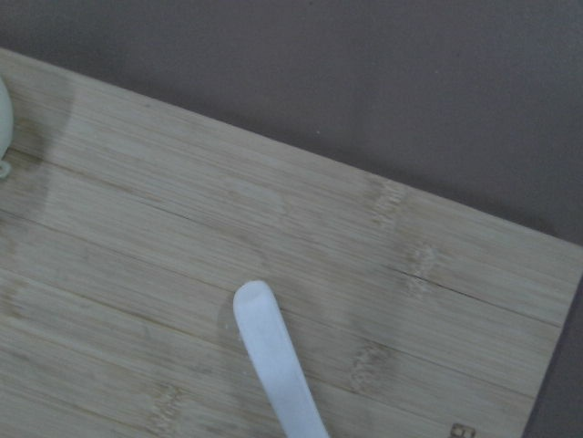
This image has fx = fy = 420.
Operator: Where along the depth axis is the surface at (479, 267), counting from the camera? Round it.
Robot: The range from the camera to the surface at (479, 267) is 7 in.
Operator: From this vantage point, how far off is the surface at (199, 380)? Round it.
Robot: The z-distance from the camera to the surface at (199, 380) is 7 in.
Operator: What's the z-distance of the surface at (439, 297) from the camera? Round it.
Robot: The estimated depth of the surface at (439, 297) from the camera is 7 in.
